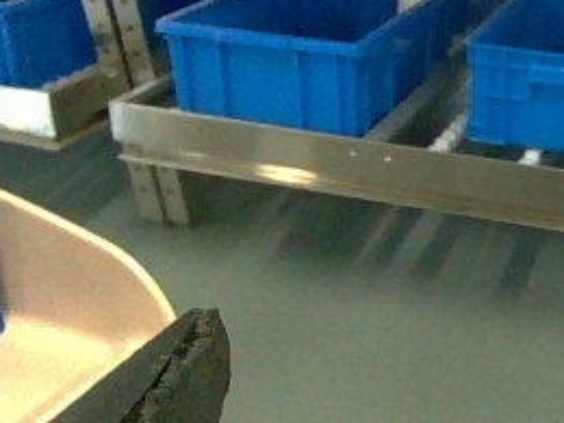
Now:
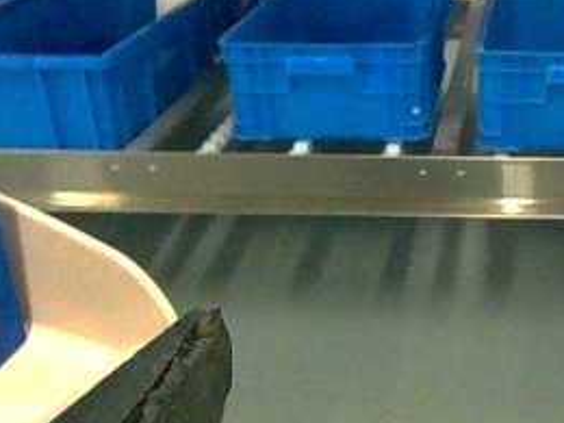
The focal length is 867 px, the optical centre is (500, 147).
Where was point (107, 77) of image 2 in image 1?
[356, 64]
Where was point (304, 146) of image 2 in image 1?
[535, 156]
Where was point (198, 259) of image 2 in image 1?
[410, 252]
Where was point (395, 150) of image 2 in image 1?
out of view
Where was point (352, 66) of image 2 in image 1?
out of view
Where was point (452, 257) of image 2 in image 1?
out of view
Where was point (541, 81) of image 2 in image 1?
out of view
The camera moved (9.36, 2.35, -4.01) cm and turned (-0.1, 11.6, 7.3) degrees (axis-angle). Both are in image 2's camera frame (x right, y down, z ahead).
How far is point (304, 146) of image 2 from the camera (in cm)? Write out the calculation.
Match in image 1: (535, 156)
Lens distortion: small
Without the rotation = (535, 156) rotated by (0.1, -11.6, -7.3) degrees = (359, 161)
Parallax in x = 359 - 304 = 55 px
Pixels from centre = 359 - 500 = -141 px
Depth = (focal length · move right - pixels from centre · move ahead) / parallax = (867 · 9.36 - (-141) · (-4.01)) / 55 = (8115.12 - 565.41) / 55 = 7549.71 / 55 = 137.3 cm
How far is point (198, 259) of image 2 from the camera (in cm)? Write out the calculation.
Match in image 1: (410, 252)
Lens distortion: small
Without the rotation = (410, 252) rotated by (0.1, -11.6, -7.3) degrees = (242, 277)
Parallax in x = 242 - 198 = 44 px
Pixels from centre = 242 - 500 = -258 px
Depth = (focal length · move right - pixels from centre · move ahead) / parallax = (867 · 9.36 - (-258) · (-4.01)) / 44 = (8115.12 - 1034.58) / 44 = 7080.54 / 44 = 160.9 cm
